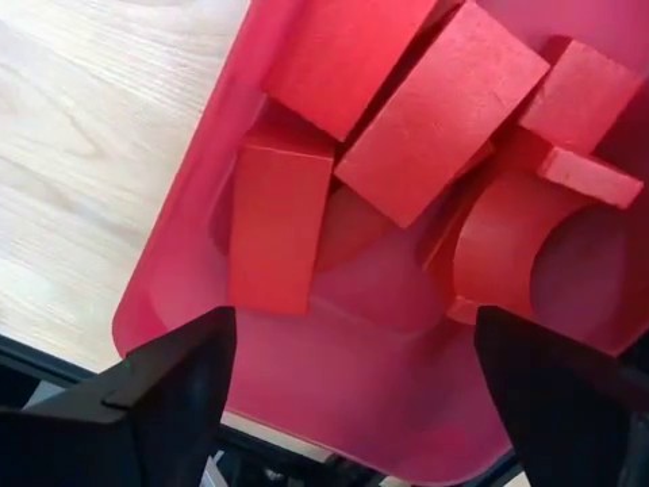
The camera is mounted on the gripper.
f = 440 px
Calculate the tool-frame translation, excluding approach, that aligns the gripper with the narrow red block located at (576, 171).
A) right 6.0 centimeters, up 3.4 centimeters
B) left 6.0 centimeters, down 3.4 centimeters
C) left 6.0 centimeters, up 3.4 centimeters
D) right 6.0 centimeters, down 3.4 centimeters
A) right 6.0 centimeters, up 3.4 centimeters
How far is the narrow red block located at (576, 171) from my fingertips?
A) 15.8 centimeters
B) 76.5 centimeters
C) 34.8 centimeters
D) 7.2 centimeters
D) 7.2 centimeters
